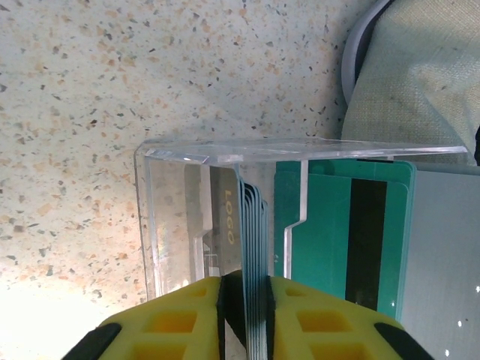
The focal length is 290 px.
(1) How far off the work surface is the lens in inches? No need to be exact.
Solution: 5 inches.
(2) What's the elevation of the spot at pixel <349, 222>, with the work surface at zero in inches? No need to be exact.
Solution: 2 inches.
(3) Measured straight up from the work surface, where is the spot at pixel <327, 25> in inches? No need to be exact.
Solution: 0 inches.
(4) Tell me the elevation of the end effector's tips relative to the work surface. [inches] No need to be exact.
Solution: 2 inches.
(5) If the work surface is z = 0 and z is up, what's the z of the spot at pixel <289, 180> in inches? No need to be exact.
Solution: 1 inch.
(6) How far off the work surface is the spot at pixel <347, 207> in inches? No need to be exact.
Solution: 2 inches.
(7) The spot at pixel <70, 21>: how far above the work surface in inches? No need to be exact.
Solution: 0 inches.
